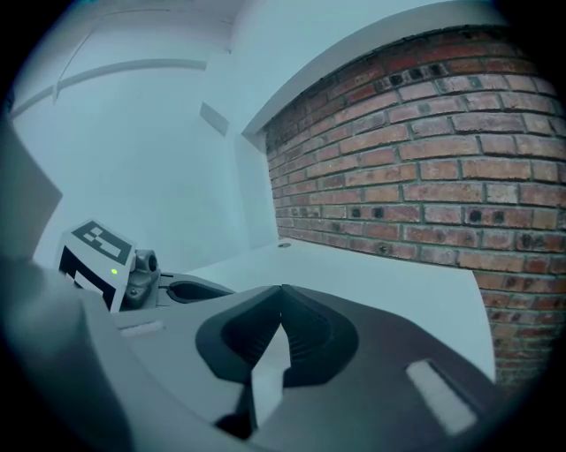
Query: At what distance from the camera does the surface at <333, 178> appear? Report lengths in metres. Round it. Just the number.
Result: 0.47
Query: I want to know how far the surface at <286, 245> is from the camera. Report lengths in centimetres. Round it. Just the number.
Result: 65
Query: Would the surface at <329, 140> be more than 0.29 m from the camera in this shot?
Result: Yes
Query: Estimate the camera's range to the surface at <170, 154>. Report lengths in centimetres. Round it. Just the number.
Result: 56
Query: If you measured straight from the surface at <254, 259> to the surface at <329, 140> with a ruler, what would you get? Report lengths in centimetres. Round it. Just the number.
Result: 55
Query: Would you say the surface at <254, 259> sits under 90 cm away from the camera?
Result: Yes
